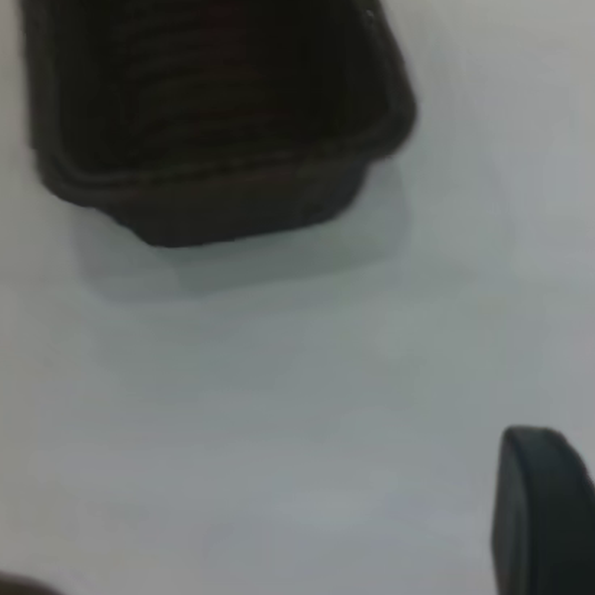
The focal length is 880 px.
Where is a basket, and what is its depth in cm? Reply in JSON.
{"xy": [201, 70], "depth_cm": 57.9}
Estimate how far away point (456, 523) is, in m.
0.438
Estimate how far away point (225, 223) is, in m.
0.489
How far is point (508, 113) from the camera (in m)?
0.580
